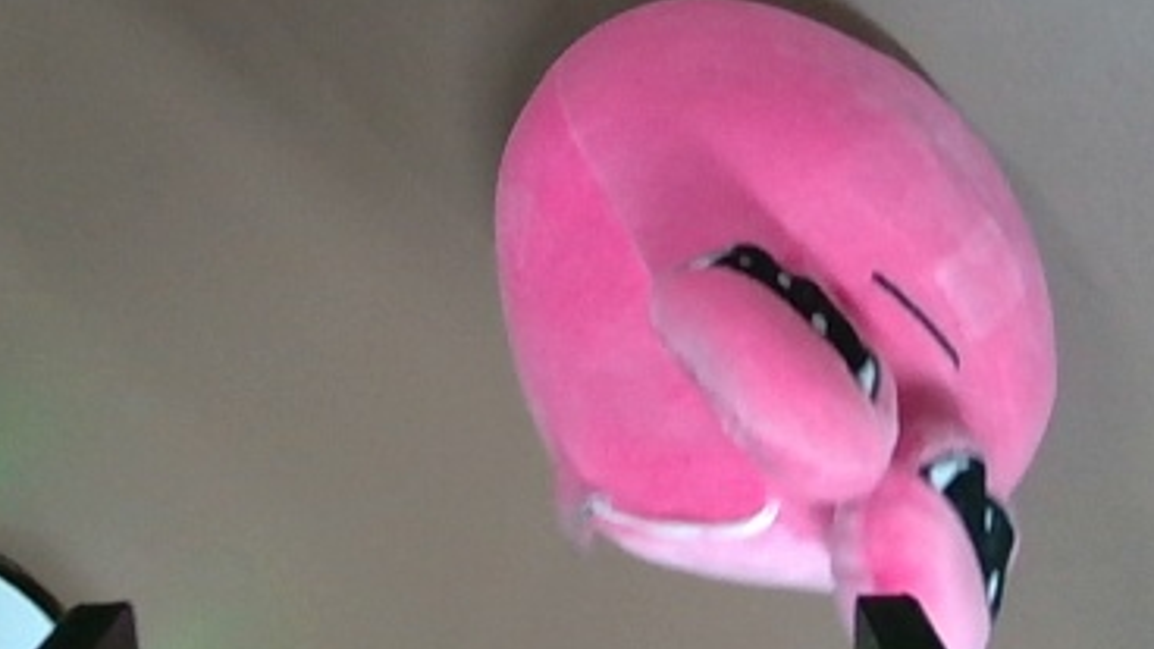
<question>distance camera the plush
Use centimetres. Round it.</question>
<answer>26 cm</answer>
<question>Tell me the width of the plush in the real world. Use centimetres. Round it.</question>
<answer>16 cm</answer>
